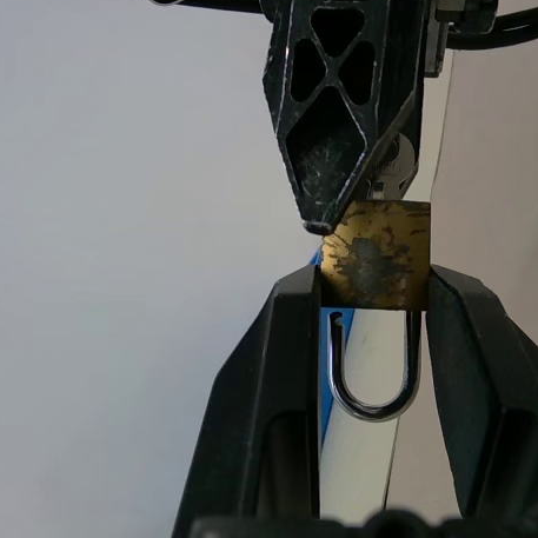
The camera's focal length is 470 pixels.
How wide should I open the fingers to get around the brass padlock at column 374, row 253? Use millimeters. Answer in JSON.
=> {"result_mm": 24}
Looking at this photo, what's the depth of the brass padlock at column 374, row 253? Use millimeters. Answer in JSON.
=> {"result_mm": 101}
